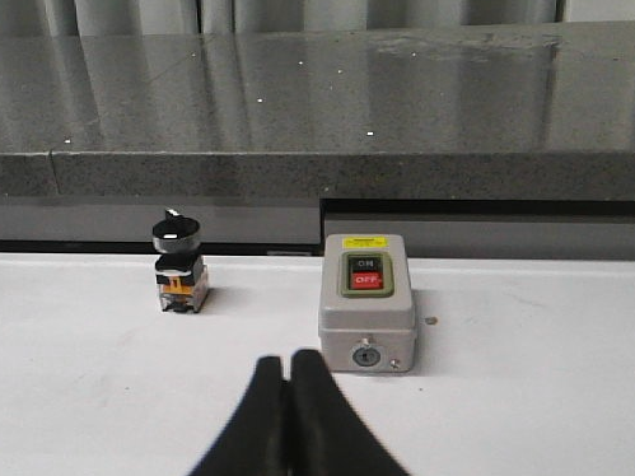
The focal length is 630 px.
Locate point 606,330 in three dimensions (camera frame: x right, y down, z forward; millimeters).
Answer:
(196, 63, 442)

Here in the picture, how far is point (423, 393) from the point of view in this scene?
1.264 ft

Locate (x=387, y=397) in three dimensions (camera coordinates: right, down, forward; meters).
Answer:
(0.042, 0.096, 0.382)

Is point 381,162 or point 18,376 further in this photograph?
point 381,162

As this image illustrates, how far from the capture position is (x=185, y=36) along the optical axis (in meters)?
1.046

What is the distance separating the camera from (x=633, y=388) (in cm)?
38.9

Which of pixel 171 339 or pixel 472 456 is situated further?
pixel 171 339

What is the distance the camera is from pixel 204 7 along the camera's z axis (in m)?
1.051

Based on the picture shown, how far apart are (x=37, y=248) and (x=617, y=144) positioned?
495 millimetres

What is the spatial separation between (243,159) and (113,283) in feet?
0.483

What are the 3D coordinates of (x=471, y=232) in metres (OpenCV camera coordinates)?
(0.127, -0.005, 0.529)

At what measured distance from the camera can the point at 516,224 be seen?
523 mm

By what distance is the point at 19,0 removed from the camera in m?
1.102

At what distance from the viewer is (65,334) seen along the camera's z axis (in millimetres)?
444

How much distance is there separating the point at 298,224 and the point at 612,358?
0.256 metres

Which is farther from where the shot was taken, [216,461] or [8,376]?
[8,376]

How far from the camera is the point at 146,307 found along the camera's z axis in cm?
47.4

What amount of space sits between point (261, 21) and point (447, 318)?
77.0 centimetres

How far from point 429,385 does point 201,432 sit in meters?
0.141

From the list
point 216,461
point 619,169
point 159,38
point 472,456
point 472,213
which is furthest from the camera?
point 159,38

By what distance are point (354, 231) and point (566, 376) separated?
0.204 metres

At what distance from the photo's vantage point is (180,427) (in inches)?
14.25

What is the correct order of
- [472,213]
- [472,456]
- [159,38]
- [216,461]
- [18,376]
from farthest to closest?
1. [159,38]
2. [472,213]
3. [18,376]
4. [472,456]
5. [216,461]
